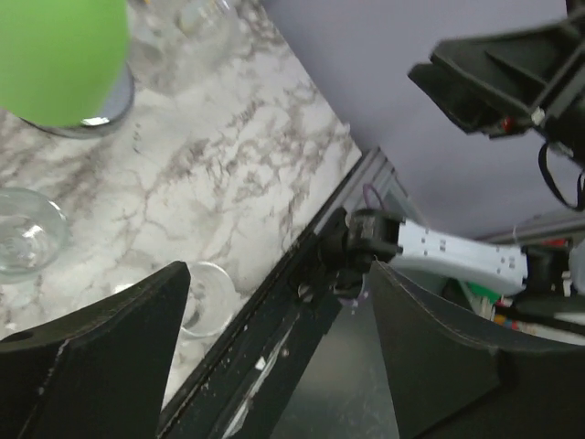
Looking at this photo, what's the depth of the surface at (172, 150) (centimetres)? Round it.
About 49 centimetres
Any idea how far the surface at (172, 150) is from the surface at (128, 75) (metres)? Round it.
About 0.11 metres
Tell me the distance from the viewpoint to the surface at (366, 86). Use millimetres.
About 721 millimetres
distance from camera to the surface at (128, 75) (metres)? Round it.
About 0.45 metres
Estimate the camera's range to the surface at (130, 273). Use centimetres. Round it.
About 42 centimetres
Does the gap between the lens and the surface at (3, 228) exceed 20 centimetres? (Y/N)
Y
